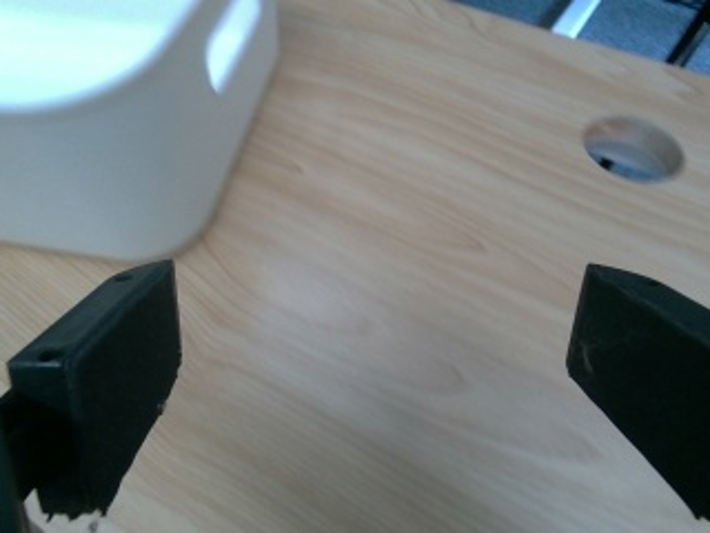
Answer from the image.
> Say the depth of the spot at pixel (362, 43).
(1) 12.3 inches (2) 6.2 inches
1
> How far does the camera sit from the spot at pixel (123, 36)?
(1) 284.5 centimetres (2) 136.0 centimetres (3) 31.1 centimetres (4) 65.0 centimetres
3
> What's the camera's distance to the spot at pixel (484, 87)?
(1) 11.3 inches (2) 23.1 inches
1
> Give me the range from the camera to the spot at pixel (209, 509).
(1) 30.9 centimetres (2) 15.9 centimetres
2
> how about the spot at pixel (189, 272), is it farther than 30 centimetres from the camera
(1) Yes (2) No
2
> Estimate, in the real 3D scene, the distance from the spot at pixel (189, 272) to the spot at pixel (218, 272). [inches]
0.5 inches.
